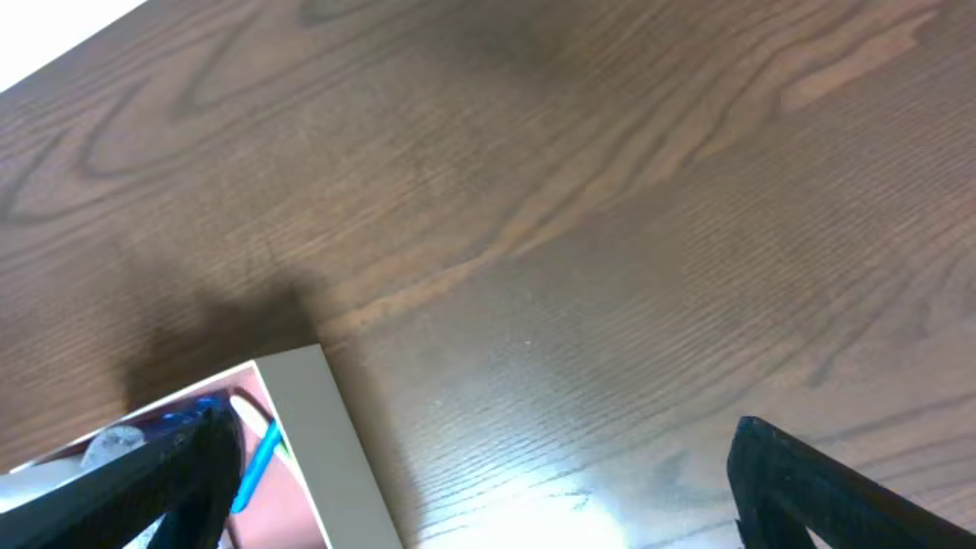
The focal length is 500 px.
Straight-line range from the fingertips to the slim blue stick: 35.4 cm.
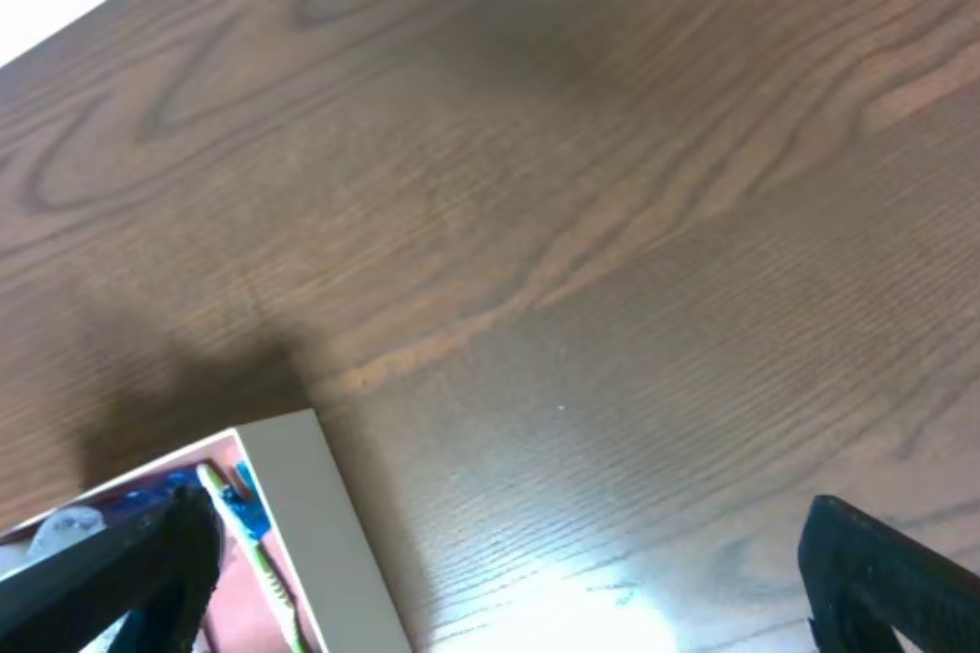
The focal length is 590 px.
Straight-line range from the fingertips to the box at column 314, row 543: 27.4 cm.
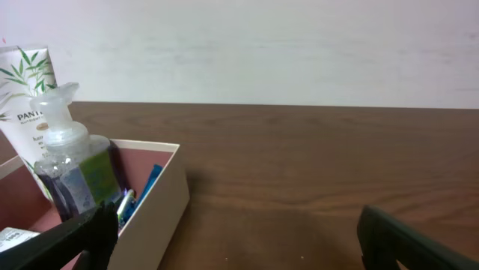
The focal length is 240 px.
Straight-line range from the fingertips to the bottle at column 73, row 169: 23.6 cm.
